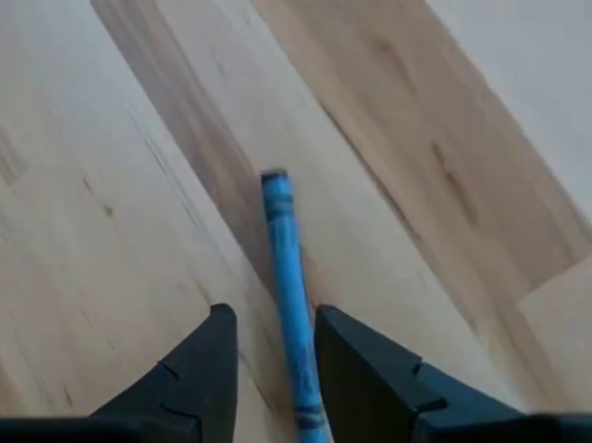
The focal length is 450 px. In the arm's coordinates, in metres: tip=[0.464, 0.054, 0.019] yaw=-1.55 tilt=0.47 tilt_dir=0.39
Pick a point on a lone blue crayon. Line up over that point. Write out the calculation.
Lone blue crayon: at (289, 317)
Going straight down, the gripper lands at: (289, 317)
Gap right in the image: about 0.000 m
Gap up in the image: about 0.000 m
Image right, in the arm's axes = (cos(yaw), sin(yaw)) = (cos(-1.55), sin(-1.55)) = (0.021, -1.000)
Image up, in the arm's axes = (-sin(yaw), cos(yaw)) = (1.000, 0.021)
Move = gap right * image right + gap up * image up = 0.000 * (0.021, -1.000) + 0.000 * (1.000, 0.021) = (0.000, 0.000) m
Target = tip + move = (0.464, 0.054) + (0.000, 0.000) = (0.464, 0.054) m
Distance to move = sqrt(0.000^2 + 0.000^2) = 0.000 m
Already lined up (within 0.02 m)? 0.000 < 0.02, so yes
